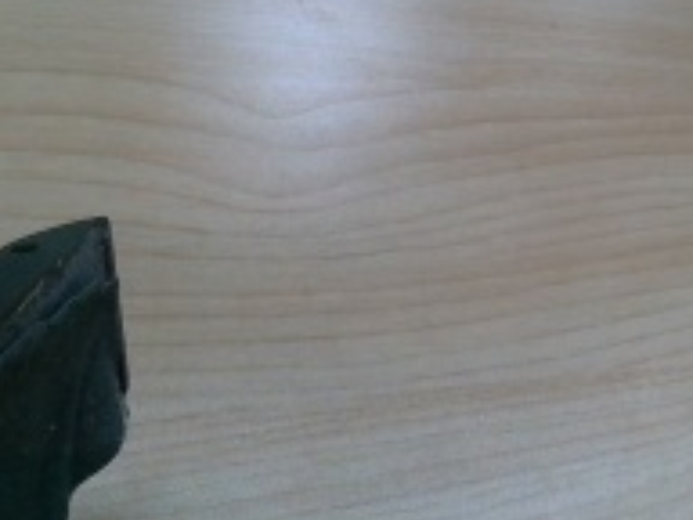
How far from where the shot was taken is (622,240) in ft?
0.587

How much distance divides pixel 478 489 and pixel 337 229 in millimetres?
59

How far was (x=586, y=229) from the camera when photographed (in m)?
0.179

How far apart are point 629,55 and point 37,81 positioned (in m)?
0.167

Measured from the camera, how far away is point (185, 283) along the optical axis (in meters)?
0.146

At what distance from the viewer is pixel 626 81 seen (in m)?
0.223

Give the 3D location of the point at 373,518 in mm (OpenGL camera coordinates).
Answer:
(5, -41, -125)

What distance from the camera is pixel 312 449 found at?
13.0 centimetres

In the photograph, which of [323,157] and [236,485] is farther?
[323,157]

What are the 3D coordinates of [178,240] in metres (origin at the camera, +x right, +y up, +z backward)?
(-0.032, 0.004, -0.152)

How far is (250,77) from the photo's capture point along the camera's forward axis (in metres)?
0.187

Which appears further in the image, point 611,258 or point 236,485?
point 611,258

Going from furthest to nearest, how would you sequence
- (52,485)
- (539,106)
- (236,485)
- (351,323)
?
(539,106) > (351,323) > (236,485) > (52,485)

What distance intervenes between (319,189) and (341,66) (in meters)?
0.044

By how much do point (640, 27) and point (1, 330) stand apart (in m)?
0.230

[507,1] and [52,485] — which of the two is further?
[507,1]

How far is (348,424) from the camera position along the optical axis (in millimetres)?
134

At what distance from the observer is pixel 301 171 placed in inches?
6.71

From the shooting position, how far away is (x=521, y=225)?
175mm

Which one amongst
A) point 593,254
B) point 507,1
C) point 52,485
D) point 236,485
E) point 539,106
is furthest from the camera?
point 507,1

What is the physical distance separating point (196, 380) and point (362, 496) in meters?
0.034

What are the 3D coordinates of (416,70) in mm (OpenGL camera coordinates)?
(19, 50, -203)
